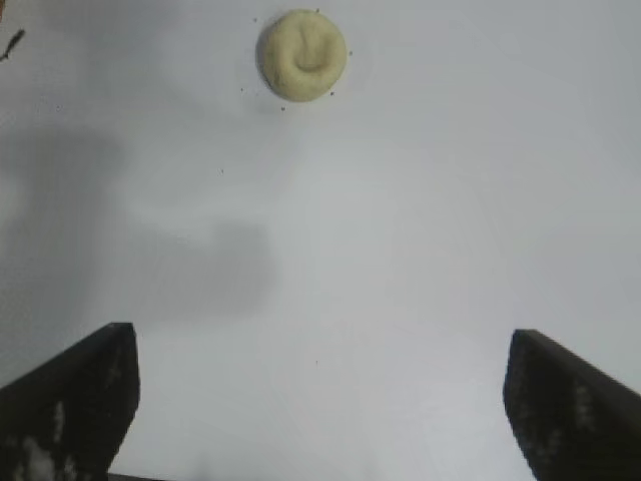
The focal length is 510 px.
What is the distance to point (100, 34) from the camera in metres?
0.375

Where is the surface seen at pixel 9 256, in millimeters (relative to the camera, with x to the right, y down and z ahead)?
(-202, 17, 333)

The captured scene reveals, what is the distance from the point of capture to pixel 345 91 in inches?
14.76

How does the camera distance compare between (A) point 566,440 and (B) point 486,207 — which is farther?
(B) point 486,207

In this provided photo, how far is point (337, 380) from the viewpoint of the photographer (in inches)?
12.89

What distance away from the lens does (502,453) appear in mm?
324

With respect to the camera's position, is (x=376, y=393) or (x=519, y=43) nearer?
(x=376, y=393)

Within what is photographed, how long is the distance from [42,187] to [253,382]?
0.191 meters

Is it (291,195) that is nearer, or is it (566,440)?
(566,440)

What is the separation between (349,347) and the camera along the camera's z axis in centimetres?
33.2

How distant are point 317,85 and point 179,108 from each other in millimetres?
100

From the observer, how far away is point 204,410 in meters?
0.319

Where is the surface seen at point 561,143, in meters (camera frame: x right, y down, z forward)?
(0.172, -0.062, 0.375)

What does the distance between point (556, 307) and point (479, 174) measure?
0.103 metres

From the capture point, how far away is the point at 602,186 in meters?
0.368

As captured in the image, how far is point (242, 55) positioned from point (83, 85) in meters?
0.113

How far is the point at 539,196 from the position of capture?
1.195 ft

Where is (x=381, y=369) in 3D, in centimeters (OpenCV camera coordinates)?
(3.7, 9.0, 33.0)

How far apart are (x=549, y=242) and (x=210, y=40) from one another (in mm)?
281

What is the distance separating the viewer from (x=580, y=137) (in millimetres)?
377

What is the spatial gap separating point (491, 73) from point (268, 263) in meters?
0.217

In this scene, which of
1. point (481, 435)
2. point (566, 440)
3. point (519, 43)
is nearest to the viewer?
point (566, 440)

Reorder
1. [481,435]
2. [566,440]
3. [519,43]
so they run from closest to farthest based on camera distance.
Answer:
[566,440] → [481,435] → [519,43]
